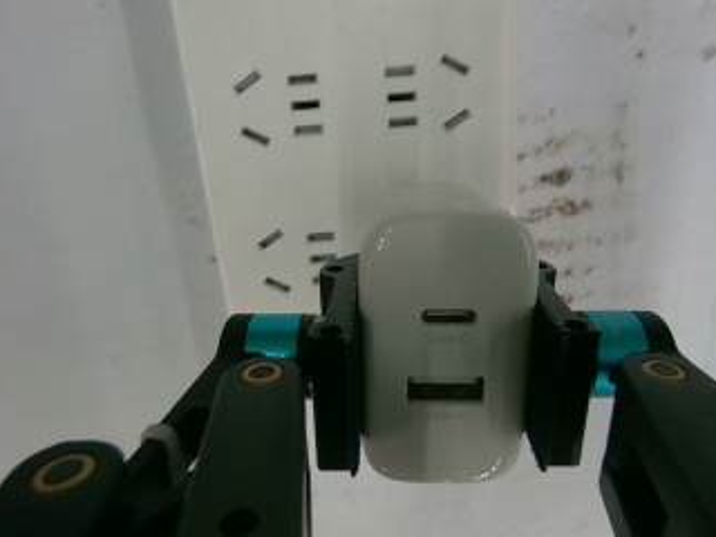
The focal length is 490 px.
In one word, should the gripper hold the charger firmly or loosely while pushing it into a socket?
Firmly

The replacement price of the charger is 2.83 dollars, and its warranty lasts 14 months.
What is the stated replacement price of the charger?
2.83 dollars

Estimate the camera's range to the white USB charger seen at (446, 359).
87 mm

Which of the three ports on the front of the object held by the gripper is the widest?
The held object has only two ports on its front, not three, and the lower one is the wider.

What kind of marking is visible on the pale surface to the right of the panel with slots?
The surface bears scattered brown stains and specks.

